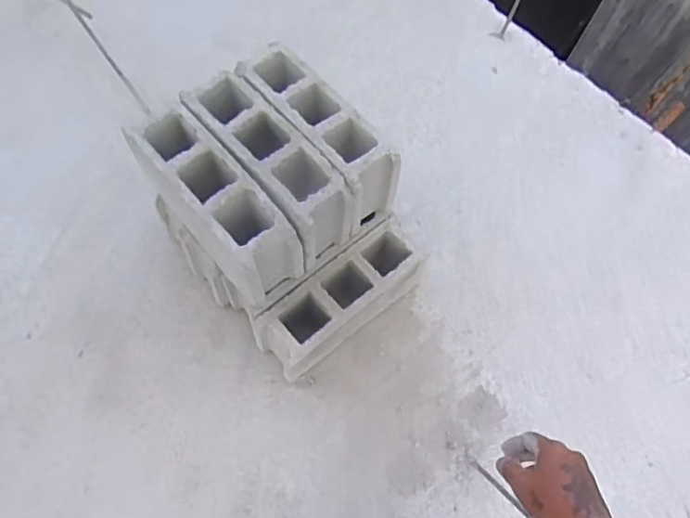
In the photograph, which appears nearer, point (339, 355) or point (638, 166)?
point (339, 355)

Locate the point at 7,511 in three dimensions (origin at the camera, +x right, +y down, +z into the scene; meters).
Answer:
(-0.655, 0.491, 1.038)

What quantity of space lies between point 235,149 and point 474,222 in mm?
673

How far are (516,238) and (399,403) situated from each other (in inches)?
20.57

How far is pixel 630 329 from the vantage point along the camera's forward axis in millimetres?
1288

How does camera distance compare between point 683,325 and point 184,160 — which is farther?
point 683,325

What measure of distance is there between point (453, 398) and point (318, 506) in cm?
36.9

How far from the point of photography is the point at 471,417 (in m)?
1.183

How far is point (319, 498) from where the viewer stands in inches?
42.97

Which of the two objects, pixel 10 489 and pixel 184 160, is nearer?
pixel 184 160

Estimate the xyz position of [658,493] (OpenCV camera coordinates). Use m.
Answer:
(0.668, 0.500, 1.140)

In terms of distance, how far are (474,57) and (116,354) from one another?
1.272m

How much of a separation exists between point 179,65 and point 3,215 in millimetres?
598

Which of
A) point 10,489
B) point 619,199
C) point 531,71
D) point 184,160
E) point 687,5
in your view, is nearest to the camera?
point 184,160

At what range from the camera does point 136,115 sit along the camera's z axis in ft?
4.574

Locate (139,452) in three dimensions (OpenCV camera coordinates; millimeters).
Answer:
(-425, 400, 1105)

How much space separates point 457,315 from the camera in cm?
127.0

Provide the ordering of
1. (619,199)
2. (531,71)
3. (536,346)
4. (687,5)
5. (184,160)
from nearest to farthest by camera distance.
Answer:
(184,160), (536,346), (619,199), (531,71), (687,5)

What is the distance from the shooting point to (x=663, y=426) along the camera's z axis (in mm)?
1206

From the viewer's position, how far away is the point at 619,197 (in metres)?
1.441

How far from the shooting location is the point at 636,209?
4.661 ft

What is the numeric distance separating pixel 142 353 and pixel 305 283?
41.9cm

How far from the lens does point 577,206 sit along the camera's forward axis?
4.670 feet
